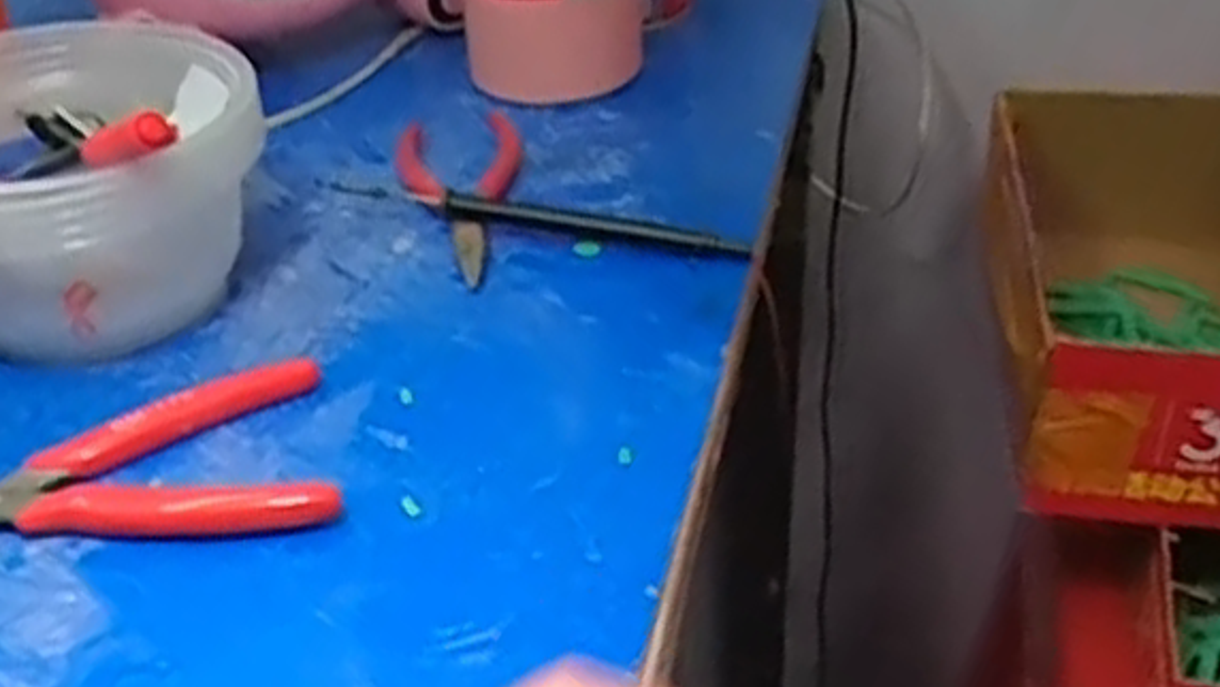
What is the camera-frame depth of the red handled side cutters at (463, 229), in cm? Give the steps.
Edge pixels: (498, 111), (473, 291)
Actual size across the view ~ 7.1 cm
Size in the image = sqrt((498 - 473)**2 + (291 - 111)**2) = 182 px
Focal length ~ 1400 px
Distance = focal length * actual size / size in the image = 1400 * 7.1 / 182 = 54.6 cm
